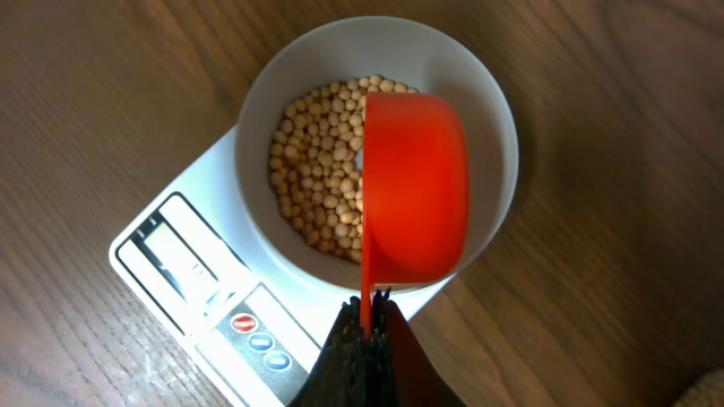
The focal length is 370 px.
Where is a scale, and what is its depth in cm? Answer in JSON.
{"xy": [244, 310], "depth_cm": 20.9}
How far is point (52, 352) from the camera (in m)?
0.224
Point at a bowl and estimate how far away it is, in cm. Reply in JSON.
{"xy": [358, 46], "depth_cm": 17.2}
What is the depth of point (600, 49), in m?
0.249
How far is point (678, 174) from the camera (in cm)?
24.2
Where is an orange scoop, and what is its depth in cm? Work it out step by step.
Position in the image: (415, 187)
Edges: (364, 215), (467, 217)
Size in the image = √((467 - 364)² + (217 - 215)²) = 103 px
Physical size ≈ 2.8 cm
Depth = focal length · physical size / size in the image = 370 · 2.8 / 103 = 10.1 cm
